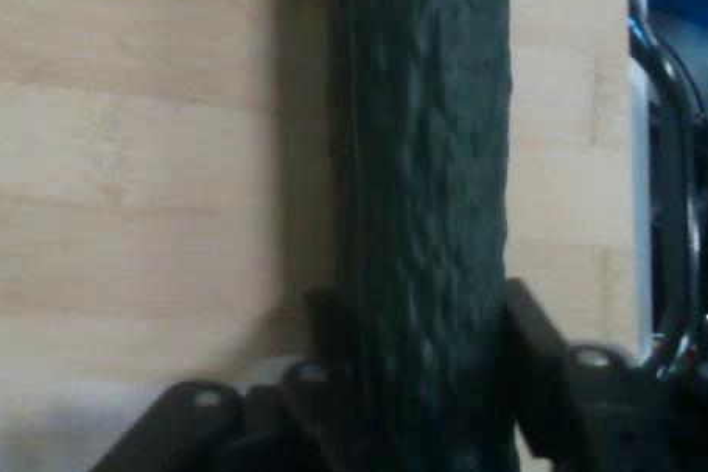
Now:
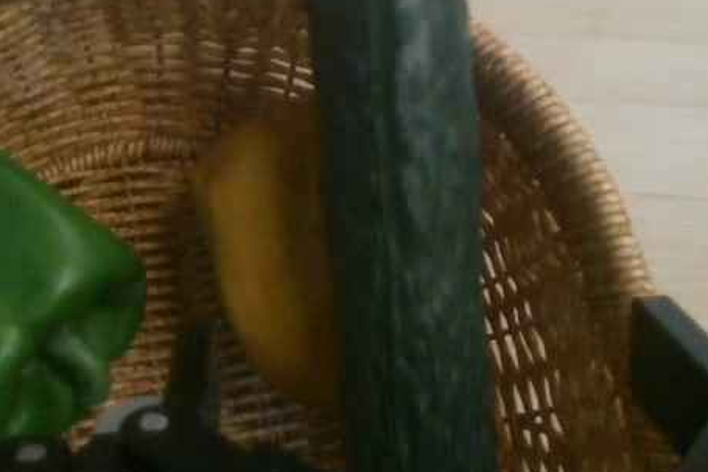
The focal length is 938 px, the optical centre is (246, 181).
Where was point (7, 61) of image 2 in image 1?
out of view
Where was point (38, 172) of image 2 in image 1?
out of view
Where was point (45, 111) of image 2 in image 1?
out of view
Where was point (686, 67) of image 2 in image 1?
out of view
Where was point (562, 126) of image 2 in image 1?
out of view
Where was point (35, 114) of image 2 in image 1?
out of view
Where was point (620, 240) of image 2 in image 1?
out of view
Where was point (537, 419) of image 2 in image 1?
out of view
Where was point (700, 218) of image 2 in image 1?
out of view
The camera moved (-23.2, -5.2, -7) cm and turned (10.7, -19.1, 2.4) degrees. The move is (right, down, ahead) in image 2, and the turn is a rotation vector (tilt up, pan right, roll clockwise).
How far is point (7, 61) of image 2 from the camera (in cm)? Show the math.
In image 1: out of view, so can't triangulate
Depth ≈ 28.3 cm
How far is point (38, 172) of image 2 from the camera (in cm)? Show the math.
In image 1: out of view, so can't triangulate
Depth ≈ 29.9 cm
